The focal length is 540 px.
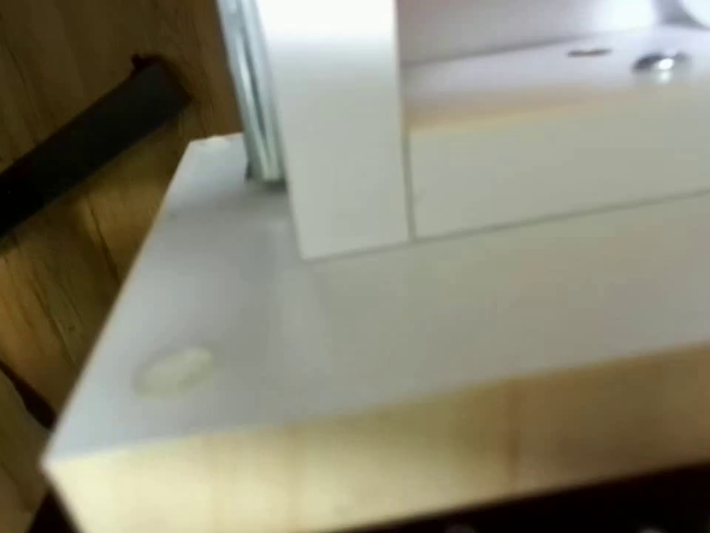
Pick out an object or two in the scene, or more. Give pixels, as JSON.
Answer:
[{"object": "drawer", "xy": [588, 163]}]

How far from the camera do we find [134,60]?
799 millimetres

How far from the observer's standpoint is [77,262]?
0.907m

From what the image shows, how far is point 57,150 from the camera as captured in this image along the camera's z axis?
0.784 meters

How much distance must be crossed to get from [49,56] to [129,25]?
0.129 metres

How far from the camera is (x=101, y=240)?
89.7 cm

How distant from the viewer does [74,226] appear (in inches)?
34.64

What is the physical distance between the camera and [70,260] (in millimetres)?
904

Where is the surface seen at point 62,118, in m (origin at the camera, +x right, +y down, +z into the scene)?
(-0.452, -0.229, 0.822)

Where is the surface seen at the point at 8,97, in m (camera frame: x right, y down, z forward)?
(-0.523, -0.256, 0.800)

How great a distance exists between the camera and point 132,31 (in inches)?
31.01

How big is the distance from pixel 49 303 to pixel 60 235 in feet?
0.438

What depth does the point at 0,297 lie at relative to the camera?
0.913 metres
